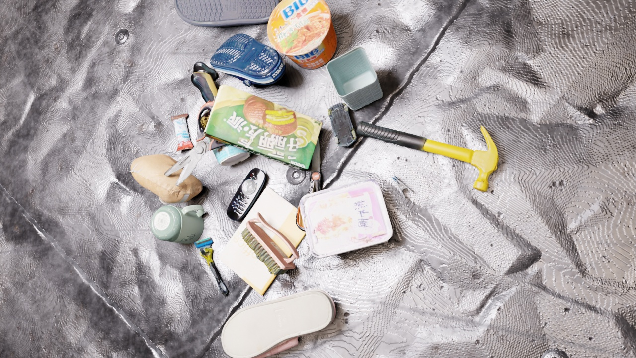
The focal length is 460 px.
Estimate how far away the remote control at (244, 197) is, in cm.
107.6
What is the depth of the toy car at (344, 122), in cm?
103.0
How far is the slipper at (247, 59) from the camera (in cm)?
109.7
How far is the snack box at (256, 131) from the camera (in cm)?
100.4
